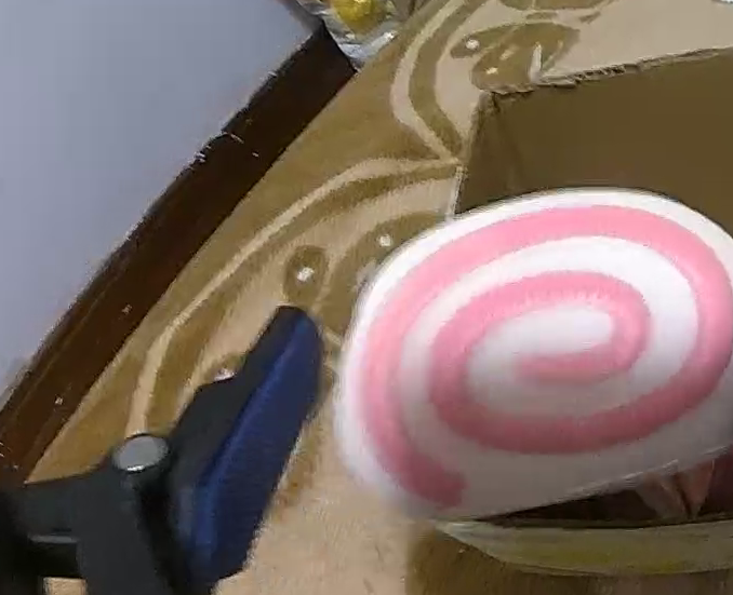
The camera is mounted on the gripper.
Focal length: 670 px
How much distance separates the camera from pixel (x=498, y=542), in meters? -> Around 0.165 m
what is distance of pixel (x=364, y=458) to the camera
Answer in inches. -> Around 4.3 in
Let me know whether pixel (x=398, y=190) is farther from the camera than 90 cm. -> No
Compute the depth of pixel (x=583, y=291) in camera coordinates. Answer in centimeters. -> Around 10.2 cm
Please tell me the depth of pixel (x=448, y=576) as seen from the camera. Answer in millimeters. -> Around 239 mm
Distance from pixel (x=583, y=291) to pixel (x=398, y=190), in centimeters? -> Around 29.3 cm
